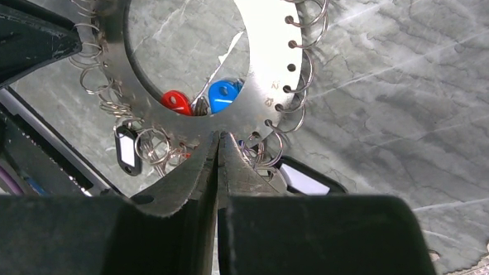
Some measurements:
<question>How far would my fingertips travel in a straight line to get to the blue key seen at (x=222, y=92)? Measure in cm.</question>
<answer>4 cm</answer>
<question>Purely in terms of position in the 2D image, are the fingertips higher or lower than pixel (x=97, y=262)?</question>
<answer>higher</answer>
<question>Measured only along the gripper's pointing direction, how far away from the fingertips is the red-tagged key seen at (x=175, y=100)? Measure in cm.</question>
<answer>5 cm</answer>
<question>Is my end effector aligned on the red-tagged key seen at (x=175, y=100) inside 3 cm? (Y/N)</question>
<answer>N</answer>
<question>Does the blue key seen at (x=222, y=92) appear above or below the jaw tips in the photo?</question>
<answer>above</answer>
